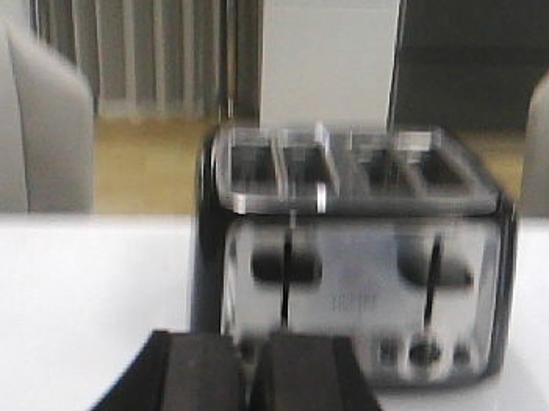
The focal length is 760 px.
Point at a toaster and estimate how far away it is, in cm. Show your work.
Location: (369, 238)
Edge pixels: (194, 247), (512, 263)
Apparent span = √((512 − 194)² + (263 − 247)²) = 318 px
Real span ≈ 24.8 cm
Depth = focal length × real span / apparent span = 760 × 24.8 / 318 = 59.3 cm
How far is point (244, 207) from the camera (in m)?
0.578
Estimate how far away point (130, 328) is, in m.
0.735
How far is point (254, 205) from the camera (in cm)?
57.9
